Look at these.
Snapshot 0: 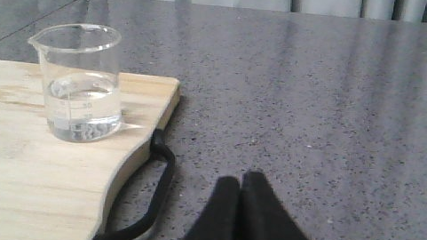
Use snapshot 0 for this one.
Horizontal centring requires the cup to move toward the right.
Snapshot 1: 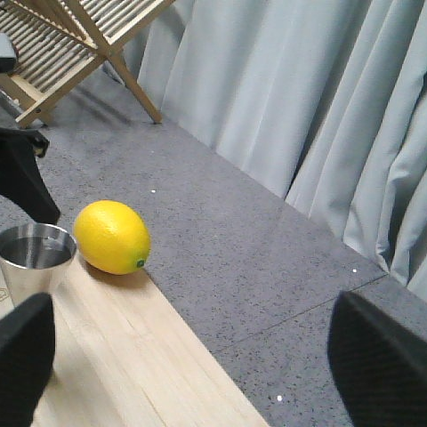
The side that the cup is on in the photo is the left.
